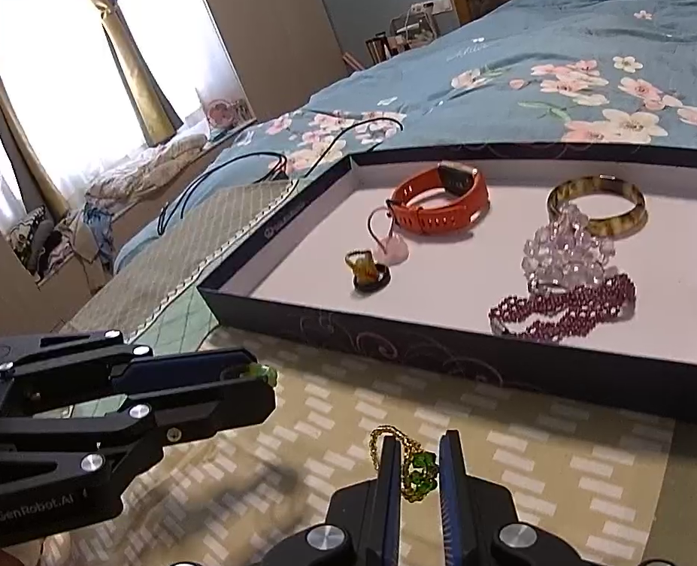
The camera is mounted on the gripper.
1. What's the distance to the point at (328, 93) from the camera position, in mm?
About 1288 mm.
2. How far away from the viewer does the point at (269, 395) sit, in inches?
6.5 in from the camera.
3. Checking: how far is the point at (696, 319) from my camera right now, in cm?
16.4 cm, roughly.
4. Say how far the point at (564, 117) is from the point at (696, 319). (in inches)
~16.8 in
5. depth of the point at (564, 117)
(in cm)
Roughly 50.9 cm from the viewpoint.
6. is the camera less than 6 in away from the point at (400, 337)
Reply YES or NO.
NO
